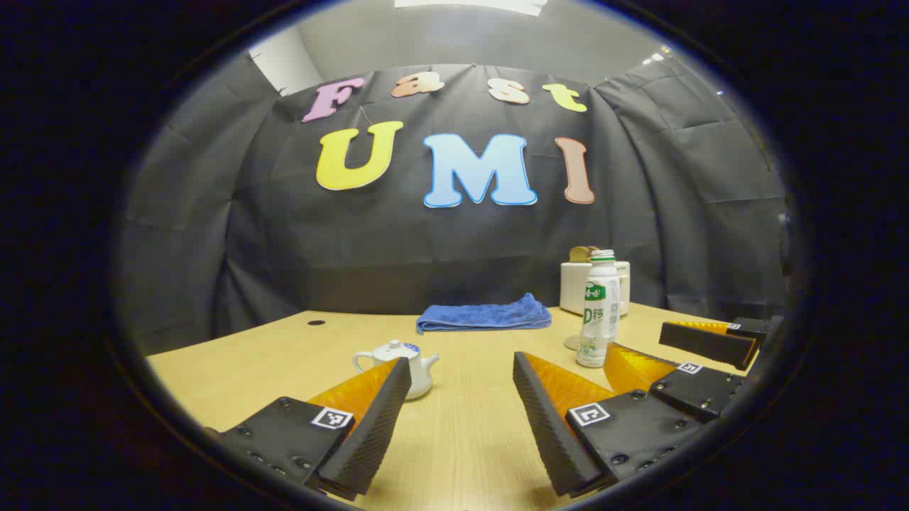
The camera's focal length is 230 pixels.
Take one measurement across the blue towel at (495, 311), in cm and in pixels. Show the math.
True size ≈ 36.1 cm
Edge pixels: (420, 315), (547, 309)
Size in the image = √((547 - 420)² + (315 - 309)²) = 127 px
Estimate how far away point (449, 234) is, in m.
0.72
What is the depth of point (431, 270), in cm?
72.3
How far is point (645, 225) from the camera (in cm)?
71.2
